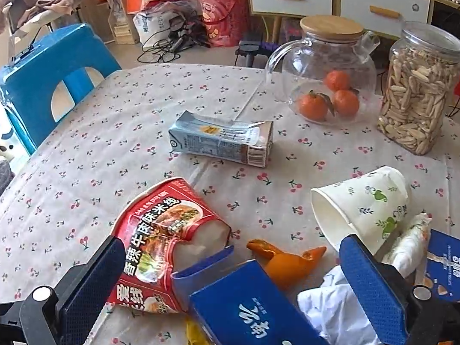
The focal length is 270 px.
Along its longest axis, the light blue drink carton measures 0.121 metres.
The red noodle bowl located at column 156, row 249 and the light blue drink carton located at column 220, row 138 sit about 0.142 metres from each other.
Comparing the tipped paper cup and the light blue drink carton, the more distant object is the light blue drink carton.
